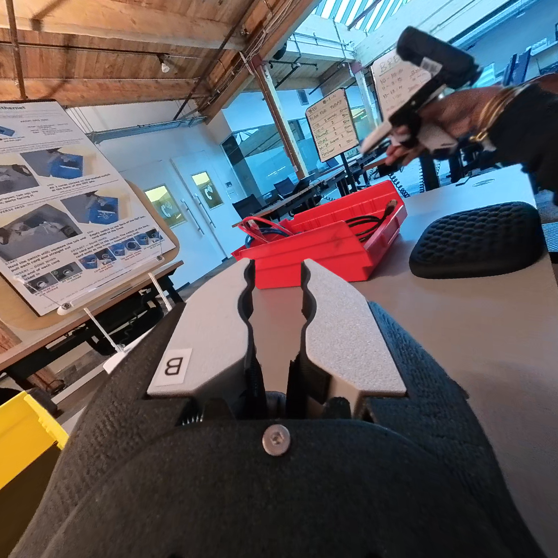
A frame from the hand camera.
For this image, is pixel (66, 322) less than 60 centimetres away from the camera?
Nope.

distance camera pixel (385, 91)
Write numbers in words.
One hundred twenty-one centimetres.

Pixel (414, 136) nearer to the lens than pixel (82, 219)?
Yep.

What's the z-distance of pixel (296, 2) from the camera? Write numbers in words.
Three hundred thirty-seven centimetres.

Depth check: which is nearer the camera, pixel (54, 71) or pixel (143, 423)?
Pixel (143, 423).

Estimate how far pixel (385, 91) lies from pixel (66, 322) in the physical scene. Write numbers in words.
Two hundred twenty-one centimetres.

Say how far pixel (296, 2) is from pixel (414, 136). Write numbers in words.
Four hundred eighty centimetres.

